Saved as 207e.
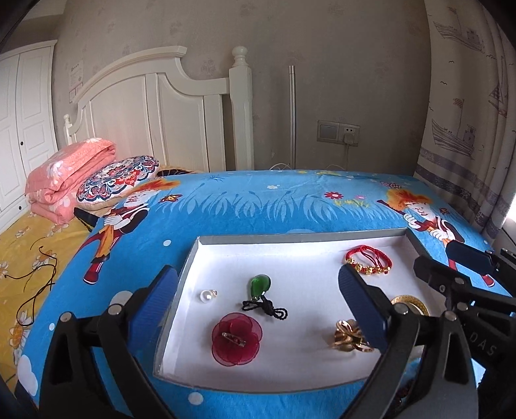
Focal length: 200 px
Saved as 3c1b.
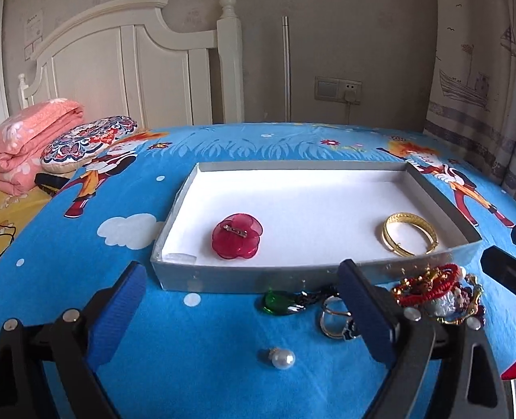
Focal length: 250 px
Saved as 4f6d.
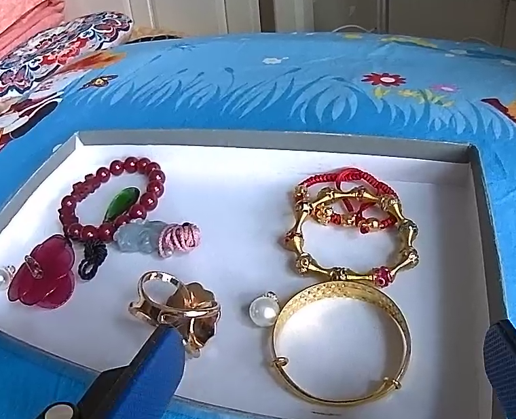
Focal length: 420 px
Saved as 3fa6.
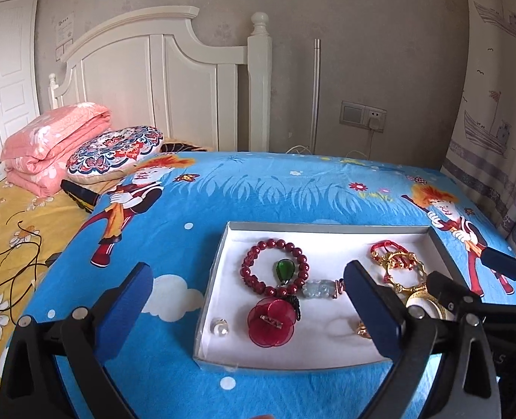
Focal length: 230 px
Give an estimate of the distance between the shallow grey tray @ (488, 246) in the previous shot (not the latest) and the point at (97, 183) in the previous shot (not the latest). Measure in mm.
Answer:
258
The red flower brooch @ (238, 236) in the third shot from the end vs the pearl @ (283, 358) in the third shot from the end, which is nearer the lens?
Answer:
pearl
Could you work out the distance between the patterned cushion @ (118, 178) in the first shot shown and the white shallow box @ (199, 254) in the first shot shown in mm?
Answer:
564
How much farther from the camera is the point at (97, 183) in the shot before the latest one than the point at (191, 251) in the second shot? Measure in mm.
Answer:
82
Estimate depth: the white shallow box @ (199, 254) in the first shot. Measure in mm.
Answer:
232
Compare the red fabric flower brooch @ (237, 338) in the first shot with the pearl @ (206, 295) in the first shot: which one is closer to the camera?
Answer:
red fabric flower brooch
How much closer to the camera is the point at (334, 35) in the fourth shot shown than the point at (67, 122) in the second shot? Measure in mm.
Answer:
255
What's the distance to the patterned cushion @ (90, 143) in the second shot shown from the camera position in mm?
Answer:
588
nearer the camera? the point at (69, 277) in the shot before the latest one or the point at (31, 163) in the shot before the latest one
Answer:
point at (69, 277) in the shot before the latest one
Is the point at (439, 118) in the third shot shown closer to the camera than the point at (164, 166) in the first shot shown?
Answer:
Yes.
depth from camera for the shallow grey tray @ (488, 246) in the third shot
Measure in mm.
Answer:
174
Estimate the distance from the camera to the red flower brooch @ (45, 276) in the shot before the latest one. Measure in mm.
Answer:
212
